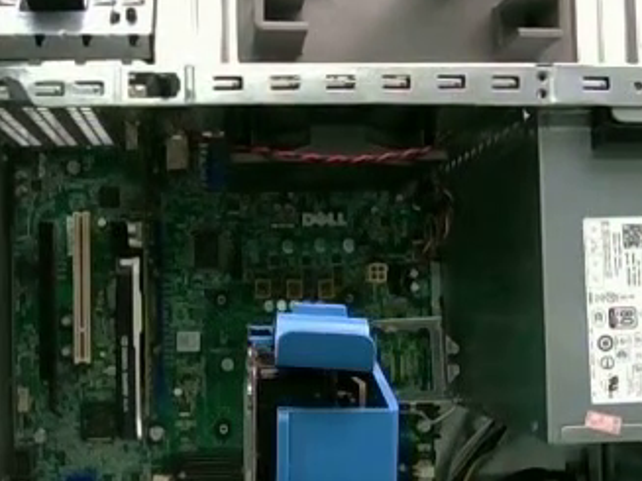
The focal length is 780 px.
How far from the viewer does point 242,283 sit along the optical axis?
0.451 metres

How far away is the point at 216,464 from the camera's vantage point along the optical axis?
43.6 cm

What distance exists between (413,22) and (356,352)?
1.282 ft

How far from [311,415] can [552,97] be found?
0.228 m

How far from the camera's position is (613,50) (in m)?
0.512

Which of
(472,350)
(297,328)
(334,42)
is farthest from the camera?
(334,42)

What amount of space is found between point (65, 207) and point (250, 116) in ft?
0.573

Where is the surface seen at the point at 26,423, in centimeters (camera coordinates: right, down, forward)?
(-16.8, 10.4, 42.5)

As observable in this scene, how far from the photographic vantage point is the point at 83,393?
1.420 feet

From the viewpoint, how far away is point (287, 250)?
450mm

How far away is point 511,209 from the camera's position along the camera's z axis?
0.362 m

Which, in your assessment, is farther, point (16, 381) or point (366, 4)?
point (366, 4)

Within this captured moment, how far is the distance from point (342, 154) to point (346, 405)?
0.193m

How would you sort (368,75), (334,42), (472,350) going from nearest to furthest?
(368,75) < (472,350) < (334,42)

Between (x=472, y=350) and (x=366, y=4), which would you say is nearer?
(x=472, y=350)

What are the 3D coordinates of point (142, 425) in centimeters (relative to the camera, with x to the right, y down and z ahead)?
(-8.8, 9.0, 37.1)

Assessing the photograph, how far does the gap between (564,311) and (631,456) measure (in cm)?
17.1

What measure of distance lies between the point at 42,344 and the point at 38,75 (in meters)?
0.188

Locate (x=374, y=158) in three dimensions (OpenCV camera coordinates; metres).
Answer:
(0.020, -0.032, 0.311)

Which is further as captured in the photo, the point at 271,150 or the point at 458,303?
the point at 458,303

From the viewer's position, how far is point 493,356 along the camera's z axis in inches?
15.13

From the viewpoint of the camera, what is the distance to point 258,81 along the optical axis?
30.3 centimetres

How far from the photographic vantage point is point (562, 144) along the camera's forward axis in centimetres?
33.4
